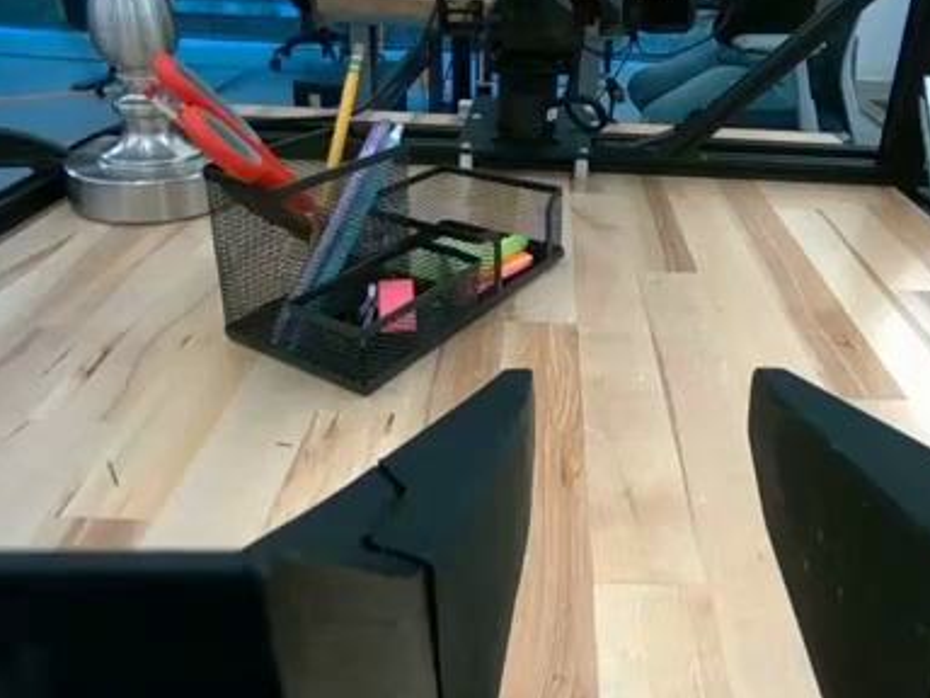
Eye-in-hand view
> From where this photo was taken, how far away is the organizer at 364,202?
17.4in
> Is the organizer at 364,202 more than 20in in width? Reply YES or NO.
NO
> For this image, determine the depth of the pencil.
18.9in
